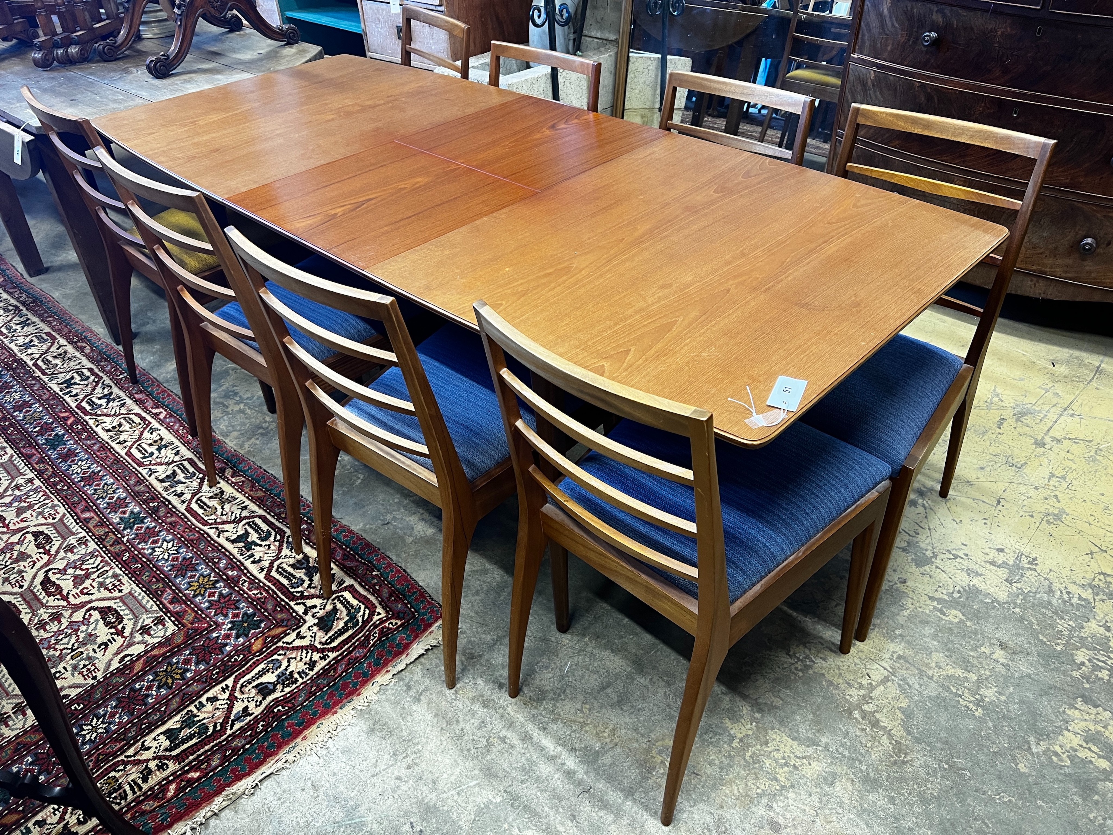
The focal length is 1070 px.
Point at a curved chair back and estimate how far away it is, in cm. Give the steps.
Position in the image: (345, 383)
Endpoints: (232, 226), (449, 507)
Size in the image = sqrt((449 - 232)^2 + (507 - 226)^2) = 355 px
True size ≈ 51.6 cm
Distance from the camera = focal length * true size / size in the image = 1070 * 51.6 / 355 = 155.5 cm
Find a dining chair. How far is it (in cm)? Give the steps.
Position in the image: (917, 366)
Endpoints: (864, 638), (966, 121)
Size in the image = sqrt((966 - 864)^2 + (638 - 121)^2) = 527 px
True size ≈ 85.9 cm
Distance from the camera = focal length * true size / size in the image = 1070 * 85.9 / 527 = 174.4 cm
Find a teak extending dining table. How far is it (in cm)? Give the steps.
Position in the image: (574, 223)
Endpoints: (94, 122), (922, 309)
Size in the image = sqrt((922 - 94)^2 + (309 - 122)^2) = 849 px
True size ≈ 138.9 cm
Distance from the camera = focal length * true size / size in the image = 1070 * 138.9 / 849 = 175.1 cm
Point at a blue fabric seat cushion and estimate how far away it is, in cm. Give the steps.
Position in the image: (747, 494)
Endpoints: (571, 497), (887, 477)
Size in the image = sqrt((887 - 571)^2 + (497 - 477)^2) = 317 px
True size ≈ 45.0 cm
Distance from the camera = focal length * true size / size in the image = 1070 * 45.0 / 317 = 151.9 cm
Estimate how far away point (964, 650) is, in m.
1.785
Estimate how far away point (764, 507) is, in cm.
149.5
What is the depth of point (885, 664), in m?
1.767
